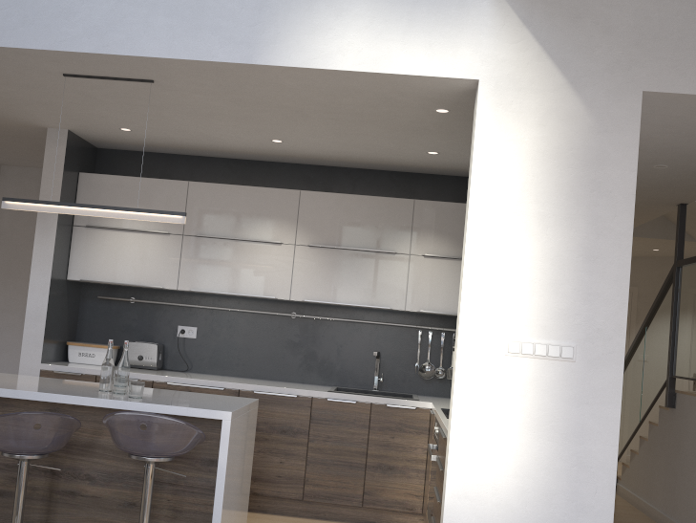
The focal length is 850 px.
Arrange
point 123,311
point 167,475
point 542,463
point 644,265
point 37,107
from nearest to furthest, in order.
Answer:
point 542,463
point 167,475
point 37,107
point 123,311
point 644,265

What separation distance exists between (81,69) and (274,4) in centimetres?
111

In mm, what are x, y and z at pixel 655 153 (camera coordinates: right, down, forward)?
(1843, -647, 5124)

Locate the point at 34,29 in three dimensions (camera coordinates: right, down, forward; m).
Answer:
(-1.54, -1.14, 4.13)

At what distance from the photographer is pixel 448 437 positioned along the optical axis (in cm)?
395

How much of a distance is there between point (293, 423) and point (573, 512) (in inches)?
91.9

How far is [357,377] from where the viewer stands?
20.6ft

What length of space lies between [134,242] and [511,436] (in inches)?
133

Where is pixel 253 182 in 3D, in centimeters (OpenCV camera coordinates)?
(-72, -60, 645)

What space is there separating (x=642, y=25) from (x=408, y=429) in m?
2.94

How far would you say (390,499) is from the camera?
5.61 meters

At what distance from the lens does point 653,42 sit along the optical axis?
3.96m

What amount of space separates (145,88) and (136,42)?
591 millimetres

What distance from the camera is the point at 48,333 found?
589cm

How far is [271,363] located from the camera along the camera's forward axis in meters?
6.33

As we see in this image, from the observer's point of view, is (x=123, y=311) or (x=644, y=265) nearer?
(x=123, y=311)

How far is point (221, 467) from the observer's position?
3902mm

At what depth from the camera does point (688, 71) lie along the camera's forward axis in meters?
3.94

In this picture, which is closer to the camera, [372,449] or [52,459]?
[52,459]

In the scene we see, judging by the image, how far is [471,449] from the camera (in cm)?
385

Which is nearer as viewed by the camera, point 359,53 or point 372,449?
point 359,53

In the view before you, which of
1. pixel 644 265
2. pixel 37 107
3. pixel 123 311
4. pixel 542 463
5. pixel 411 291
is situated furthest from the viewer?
pixel 644 265

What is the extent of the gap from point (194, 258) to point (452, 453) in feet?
9.49
